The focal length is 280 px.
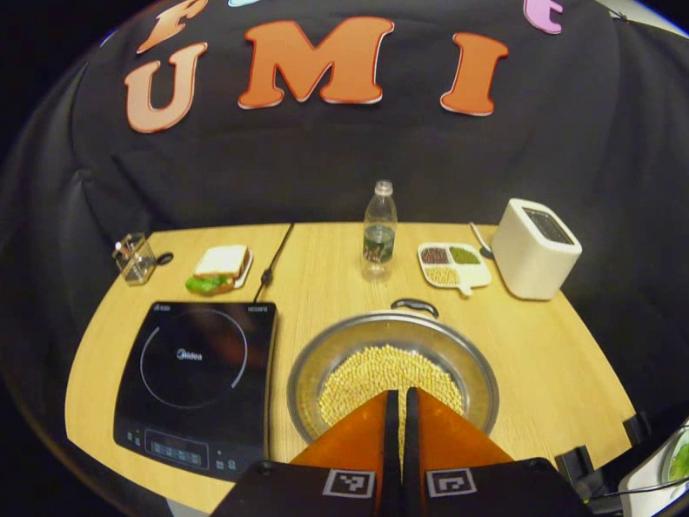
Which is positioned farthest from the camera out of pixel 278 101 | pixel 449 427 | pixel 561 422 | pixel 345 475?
pixel 278 101

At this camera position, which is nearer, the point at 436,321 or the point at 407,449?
the point at 407,449

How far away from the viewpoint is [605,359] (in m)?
0.31

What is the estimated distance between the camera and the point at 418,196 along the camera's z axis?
2.331 ft

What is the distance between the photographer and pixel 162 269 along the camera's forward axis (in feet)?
1.86

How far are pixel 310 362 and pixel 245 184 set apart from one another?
57.0 cm

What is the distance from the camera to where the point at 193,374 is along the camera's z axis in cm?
30.1

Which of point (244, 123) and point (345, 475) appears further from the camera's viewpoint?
point (244, 123)

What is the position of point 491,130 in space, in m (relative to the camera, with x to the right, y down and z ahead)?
(0.342, -0.369, 0.538)

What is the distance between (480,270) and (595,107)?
582 mm

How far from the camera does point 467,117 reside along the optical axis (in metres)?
0.54

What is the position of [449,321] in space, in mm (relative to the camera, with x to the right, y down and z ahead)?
(178, 124, 437)

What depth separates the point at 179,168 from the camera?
0.64m

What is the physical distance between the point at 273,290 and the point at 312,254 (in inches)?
5.83

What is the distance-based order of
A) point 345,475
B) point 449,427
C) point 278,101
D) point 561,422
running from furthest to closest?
1. point 278,101
2. point 561,422
3. point 449,427
4. point 345,475

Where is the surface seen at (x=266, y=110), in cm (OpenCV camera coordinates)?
(-20.3, -39.8, 55.4)

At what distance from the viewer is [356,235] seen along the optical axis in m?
0.71

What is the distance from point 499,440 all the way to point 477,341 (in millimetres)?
194

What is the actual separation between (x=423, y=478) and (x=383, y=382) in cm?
30.2

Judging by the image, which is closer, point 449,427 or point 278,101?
point 449,427

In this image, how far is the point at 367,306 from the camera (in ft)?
1.59

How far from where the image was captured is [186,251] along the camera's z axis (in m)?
0.64

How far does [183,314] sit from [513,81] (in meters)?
0.87
